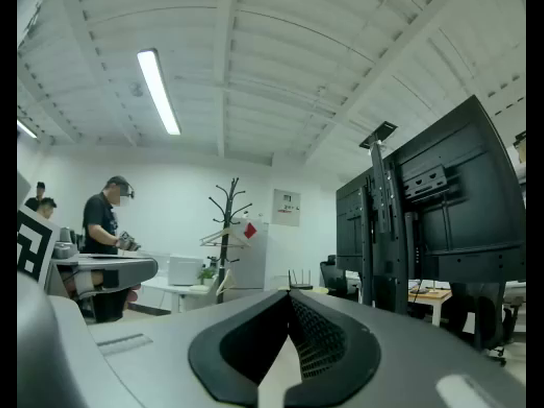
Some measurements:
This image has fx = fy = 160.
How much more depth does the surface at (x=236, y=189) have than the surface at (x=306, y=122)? About 0.49m.
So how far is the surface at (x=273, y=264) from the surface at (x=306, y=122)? About 2.11m.
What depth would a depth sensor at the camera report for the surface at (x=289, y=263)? About 2.25m.
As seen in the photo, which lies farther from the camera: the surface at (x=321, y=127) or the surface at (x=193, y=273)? The surface at (x=321, y=127).
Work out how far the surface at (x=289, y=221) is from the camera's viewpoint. About 2.45m.
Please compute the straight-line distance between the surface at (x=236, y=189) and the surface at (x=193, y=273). About 1.59m.
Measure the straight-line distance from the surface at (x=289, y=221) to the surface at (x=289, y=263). About 0.65m.
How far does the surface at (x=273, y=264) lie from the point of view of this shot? About 2.19m.
